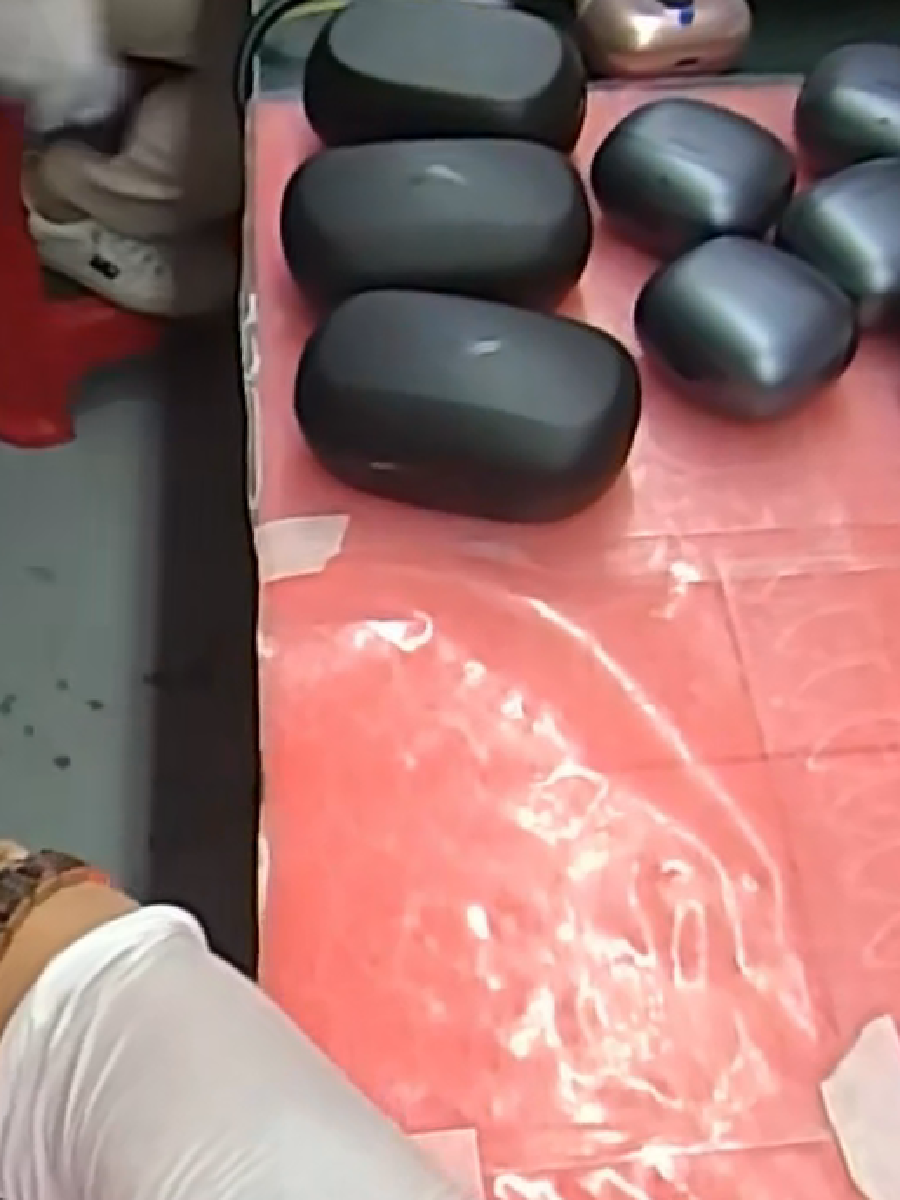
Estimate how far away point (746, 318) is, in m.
0.379
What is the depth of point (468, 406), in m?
0.342
